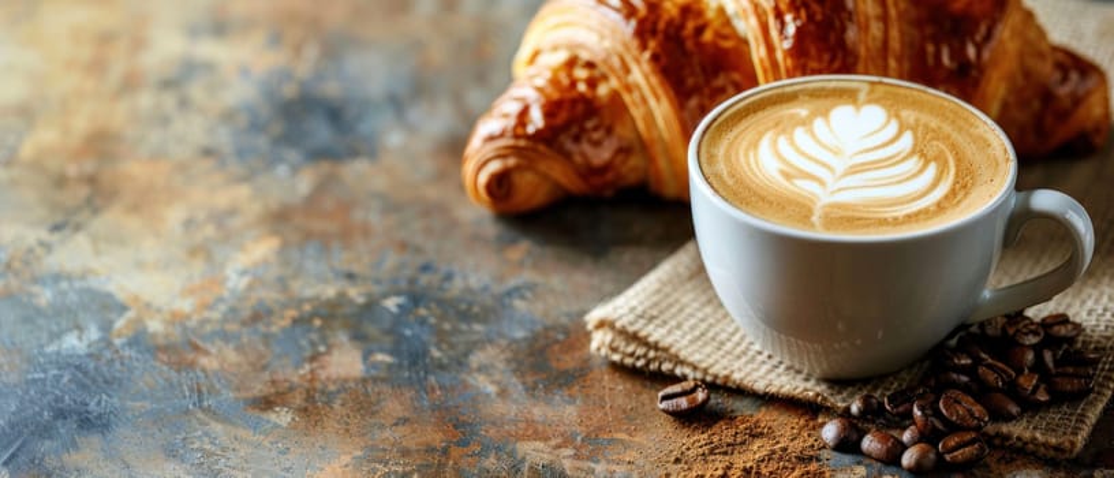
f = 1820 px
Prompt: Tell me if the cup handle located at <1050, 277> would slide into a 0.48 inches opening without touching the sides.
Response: No.

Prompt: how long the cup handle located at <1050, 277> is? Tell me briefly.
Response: 1.8 inches.

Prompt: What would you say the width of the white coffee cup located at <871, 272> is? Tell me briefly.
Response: 3.5 inches

